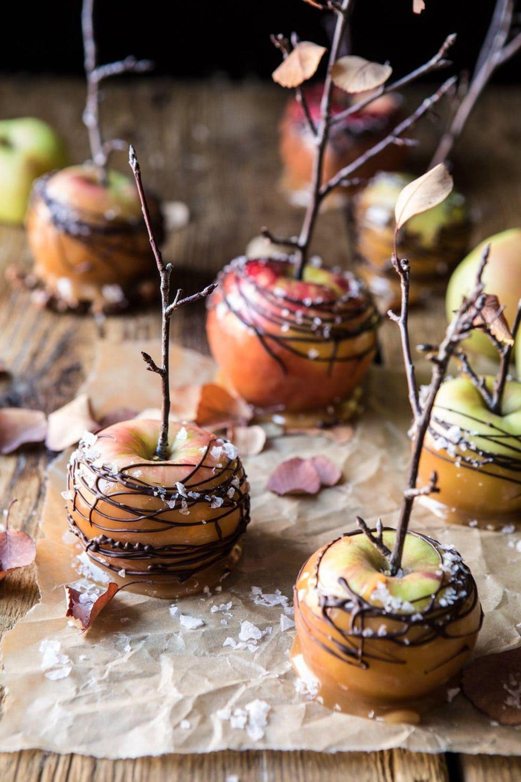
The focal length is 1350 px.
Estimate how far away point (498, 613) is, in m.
0.590
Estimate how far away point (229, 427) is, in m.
0.707
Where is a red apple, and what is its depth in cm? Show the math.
Location: (158, 506)
Opposite edges: (71, 460), (240, 548)
Size in pixels = sqrt((240 - 71)**2 + (548 - 460)**2) = 191 px
Actual size ~ 8.2 cm
Depth = focal length * actual size / size in pixels = 1350 * 8.2 / 191 = 58.0 cm
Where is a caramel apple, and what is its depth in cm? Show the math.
Location: (401, 571)
Opposite edges: (370, 715), (444, 168)
Size in pixels = sqrt((444 - 370)**2 + (715 - 168)**2) = 552 px
Actual size ~ 21.6 cm
Depth = focal length * actual size / size in pixels = 1350 * 21.6 / 552 = 52.8 cm
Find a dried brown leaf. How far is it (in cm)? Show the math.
Location: (422, 194)
Opposite edges: (395, 218), (447, 172)
Size in pixels = sqrt((447 - 395)**2 + (218 - 172)**2) = 69 px
Actual size ~ 2.7 cm
Depth = focal length * actual size / size in pixels = 1350 * 2.7 / 69 = 52.8 cm
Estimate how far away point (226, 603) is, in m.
0.593
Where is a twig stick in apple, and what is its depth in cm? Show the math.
Location: (164, 312)
Opposite edges: (131, 146), (166, 457)
Size in pixels = sqrt((166 - 131)**2 + (457 - 146)**2) = 313 px
Actual size ~ 12.9 cm
Depth = focal length * actual size / size in pixels = 1350 * 12.9 / 313 = 55.6 cm
